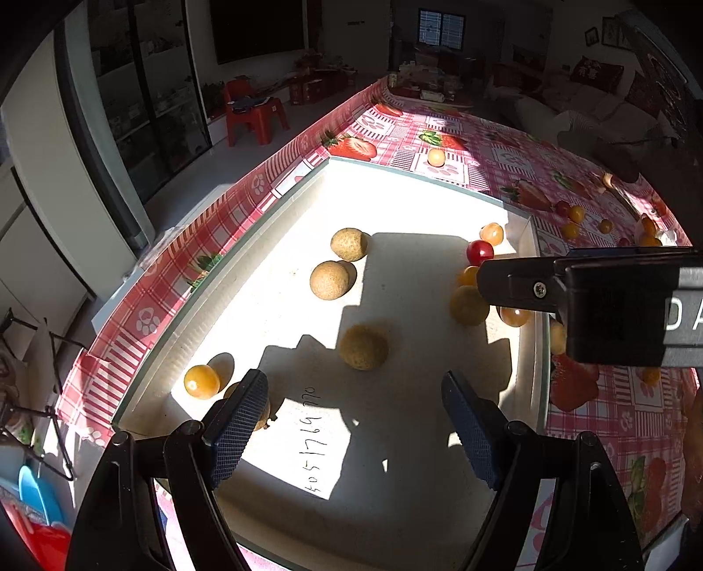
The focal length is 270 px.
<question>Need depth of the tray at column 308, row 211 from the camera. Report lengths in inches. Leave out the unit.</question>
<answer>9.3</answer>
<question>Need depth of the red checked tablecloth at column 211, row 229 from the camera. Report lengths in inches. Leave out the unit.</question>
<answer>7.1</answer>
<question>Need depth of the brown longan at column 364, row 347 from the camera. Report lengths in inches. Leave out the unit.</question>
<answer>5.4</answer>
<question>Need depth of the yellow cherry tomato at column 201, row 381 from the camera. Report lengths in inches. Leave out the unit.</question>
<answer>4.8</answer>
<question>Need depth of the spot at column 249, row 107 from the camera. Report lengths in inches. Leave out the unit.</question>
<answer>56.9</answer>
